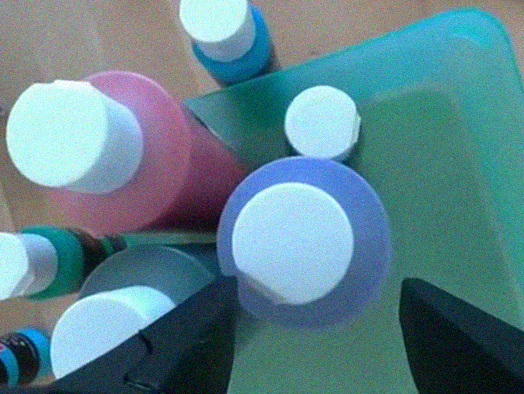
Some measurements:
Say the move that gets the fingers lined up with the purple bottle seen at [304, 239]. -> 4 mm to the left and 16 mm up in the tool frame.
